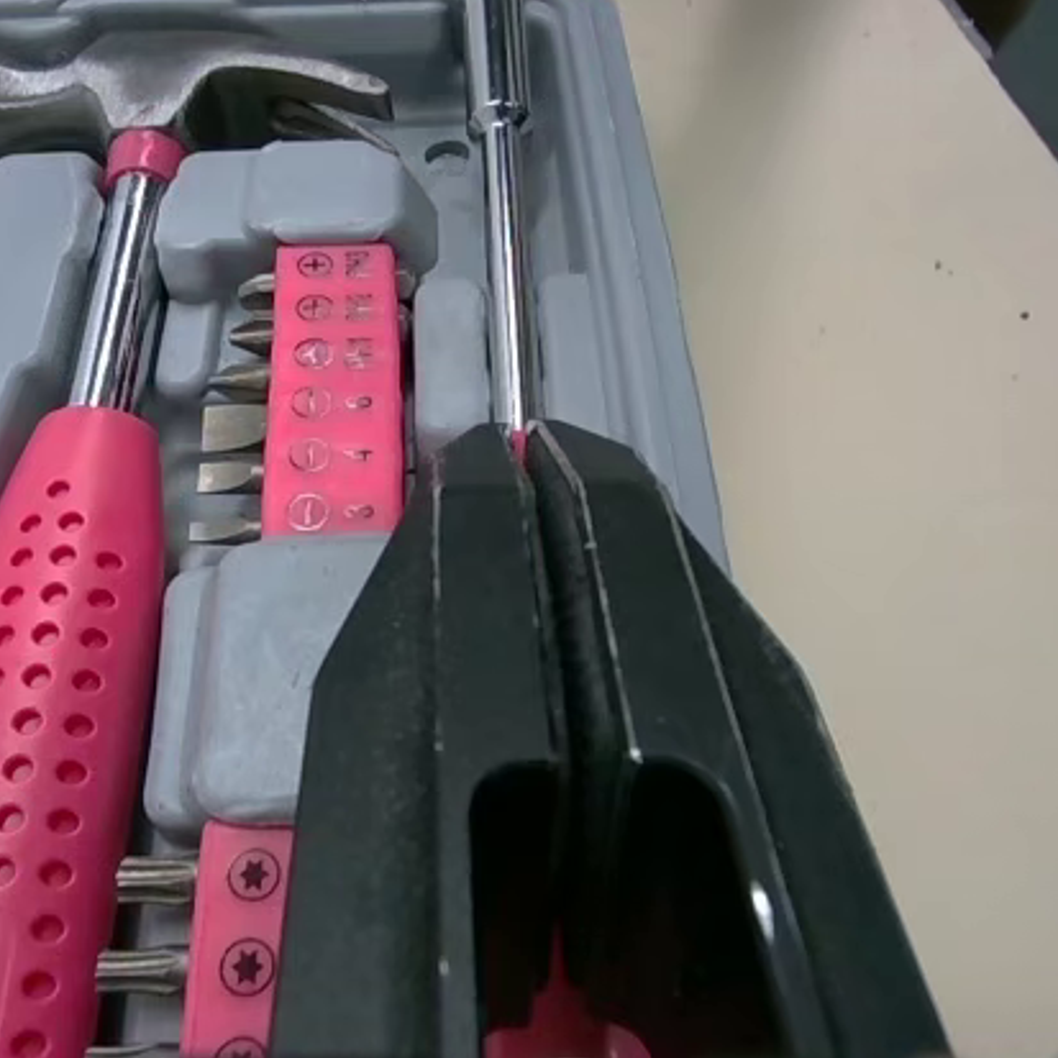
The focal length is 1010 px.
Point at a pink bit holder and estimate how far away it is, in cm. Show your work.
Pixel: (306, 380)
Edge pixels: (270, 388), (403, 388)
Size in the image = 403 − 270 = 133 px
True size ≈ 1.5 cm
Depth = focal length × true size / size in the image = 1010 × 1.5 / 133 = 11.4 cm
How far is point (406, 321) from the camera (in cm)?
12.6
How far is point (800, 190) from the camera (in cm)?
17.0
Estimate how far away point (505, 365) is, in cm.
12.0
